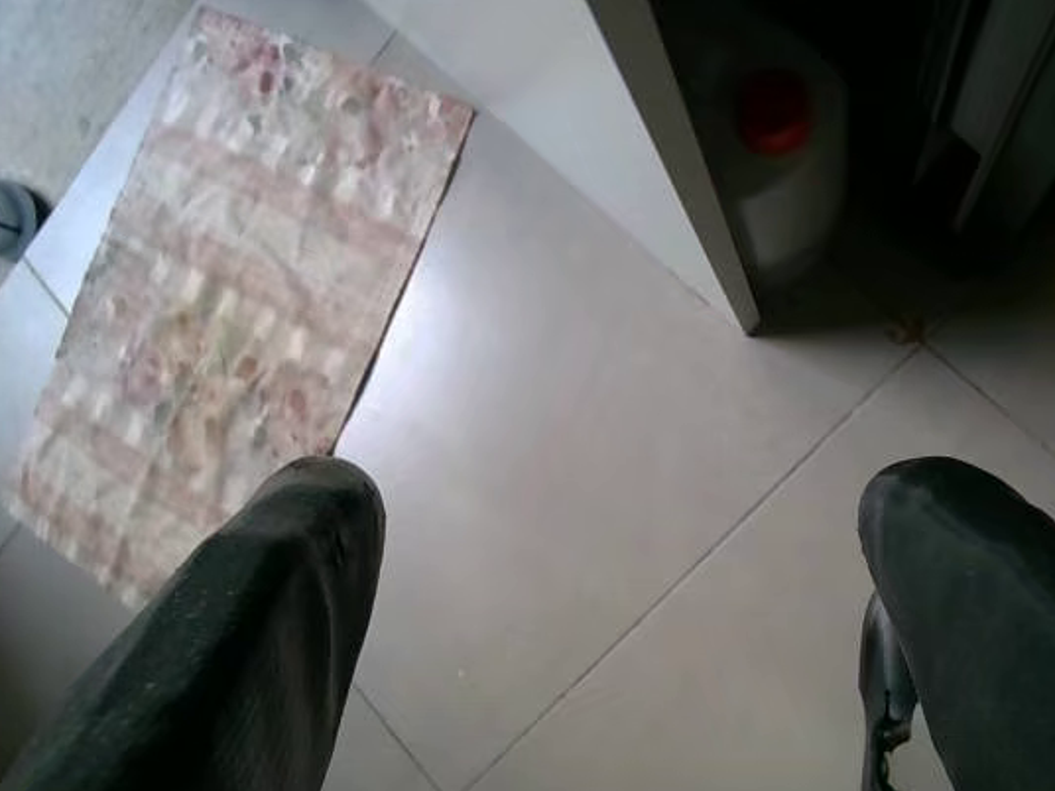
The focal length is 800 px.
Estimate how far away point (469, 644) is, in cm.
74.6
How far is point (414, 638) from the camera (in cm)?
76.4
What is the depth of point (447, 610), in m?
0.754
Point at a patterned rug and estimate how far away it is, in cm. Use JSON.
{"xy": [278, 203], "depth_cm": 83.8}
